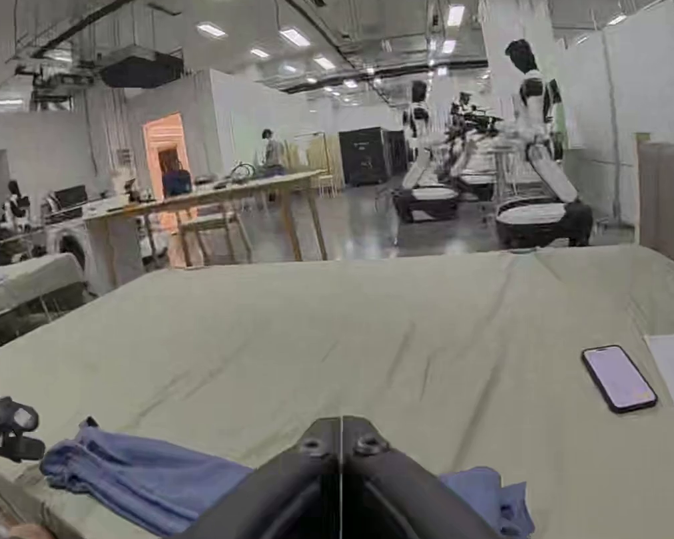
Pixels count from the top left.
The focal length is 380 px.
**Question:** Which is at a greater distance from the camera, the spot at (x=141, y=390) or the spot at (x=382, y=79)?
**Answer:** The spot at (x=382, y=79).

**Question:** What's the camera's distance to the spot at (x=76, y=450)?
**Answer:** 42.3 centimetres.

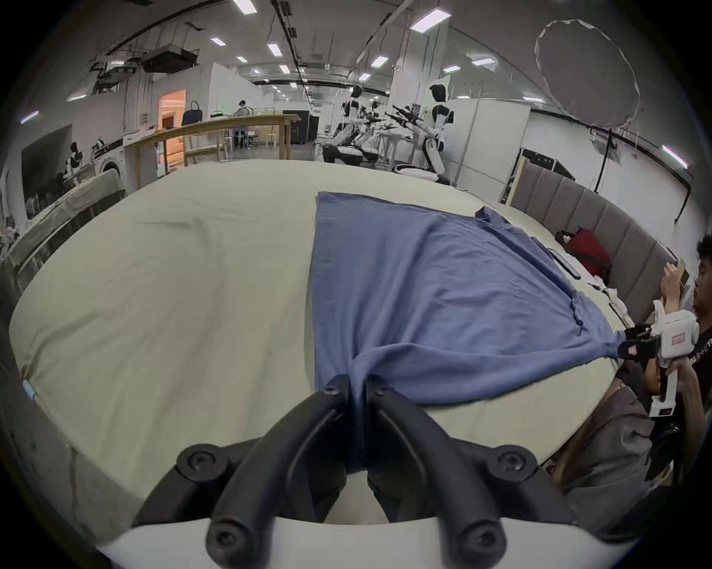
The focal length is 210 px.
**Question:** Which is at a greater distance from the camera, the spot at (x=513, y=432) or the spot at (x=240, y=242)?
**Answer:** The spot at (x=240, y=242).

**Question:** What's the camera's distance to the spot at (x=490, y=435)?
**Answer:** 11.2 centimetres.

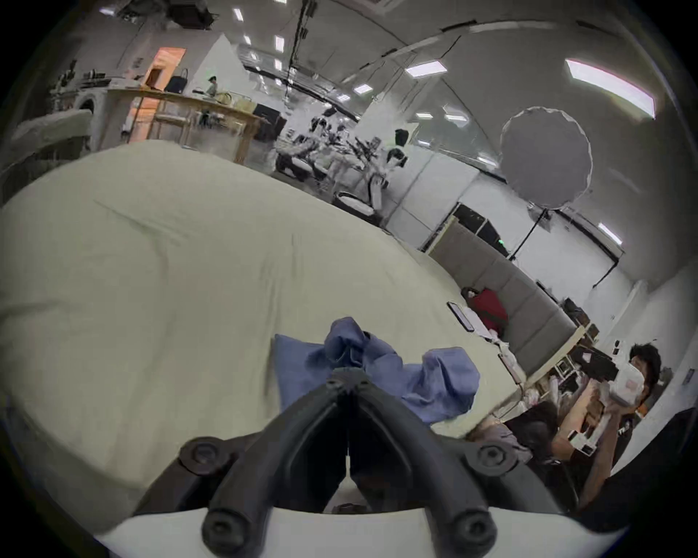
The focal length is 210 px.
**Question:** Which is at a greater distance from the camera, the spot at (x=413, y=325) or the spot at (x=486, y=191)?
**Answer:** The spot at (x=486, y=191).

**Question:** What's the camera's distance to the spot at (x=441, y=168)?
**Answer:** 287.9 centimetres.

